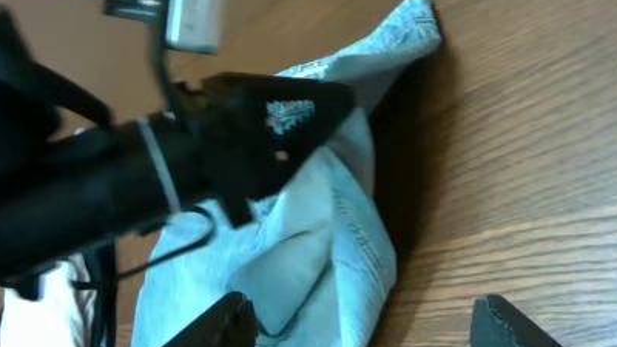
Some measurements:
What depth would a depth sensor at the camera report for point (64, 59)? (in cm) ~75.5 cm
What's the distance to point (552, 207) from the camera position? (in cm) ~33.3 cm
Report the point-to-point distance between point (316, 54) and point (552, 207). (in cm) ~32.4 cm
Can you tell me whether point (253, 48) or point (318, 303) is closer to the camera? point (318, 303)
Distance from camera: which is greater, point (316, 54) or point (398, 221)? point (316, 54)
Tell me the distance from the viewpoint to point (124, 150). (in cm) ~25.7 cm
